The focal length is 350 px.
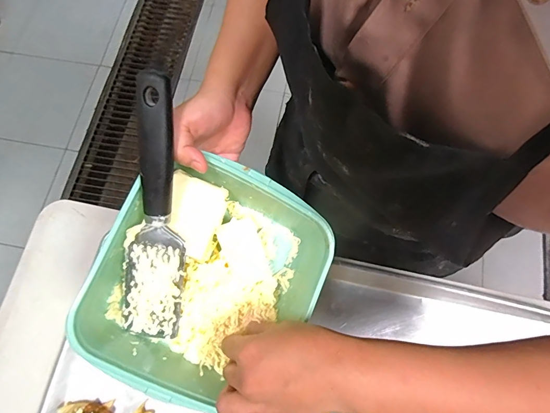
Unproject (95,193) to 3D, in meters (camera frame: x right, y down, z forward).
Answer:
(-0.751, -0.053, 1.480)

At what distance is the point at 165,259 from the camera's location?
32.0cm

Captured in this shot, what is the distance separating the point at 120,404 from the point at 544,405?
46.2 cm

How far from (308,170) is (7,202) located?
150.3 cm

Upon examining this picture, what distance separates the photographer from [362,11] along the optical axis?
0.658 ft

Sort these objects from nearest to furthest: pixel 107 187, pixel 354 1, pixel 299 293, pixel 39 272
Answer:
pixel 354 1
pixel 299 293
pixel 39 272
pixel 107 187

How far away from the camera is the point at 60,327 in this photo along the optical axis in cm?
49.6

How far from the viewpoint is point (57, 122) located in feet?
5.311

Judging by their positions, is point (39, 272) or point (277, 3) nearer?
point (277, 3)

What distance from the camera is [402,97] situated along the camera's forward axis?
204 millimetres

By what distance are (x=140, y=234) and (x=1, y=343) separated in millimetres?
347

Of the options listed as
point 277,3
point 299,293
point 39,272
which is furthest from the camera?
point 39,272

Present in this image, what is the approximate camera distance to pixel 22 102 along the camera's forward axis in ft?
5.217

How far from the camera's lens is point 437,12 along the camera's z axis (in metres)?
0.172

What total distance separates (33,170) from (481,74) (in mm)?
1726

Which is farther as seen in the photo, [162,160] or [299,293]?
[299,293]

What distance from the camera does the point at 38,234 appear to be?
525 mm

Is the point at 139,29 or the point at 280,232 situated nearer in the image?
the point at 280,232

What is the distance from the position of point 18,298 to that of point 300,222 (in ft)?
1.379

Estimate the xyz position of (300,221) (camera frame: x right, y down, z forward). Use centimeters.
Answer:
(2.8, 1.7, 39.1)

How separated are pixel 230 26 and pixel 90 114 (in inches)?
54.82

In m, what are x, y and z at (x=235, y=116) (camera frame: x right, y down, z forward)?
(-0.038, -0.087, 0.339)

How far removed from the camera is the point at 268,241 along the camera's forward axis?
379 millimetres
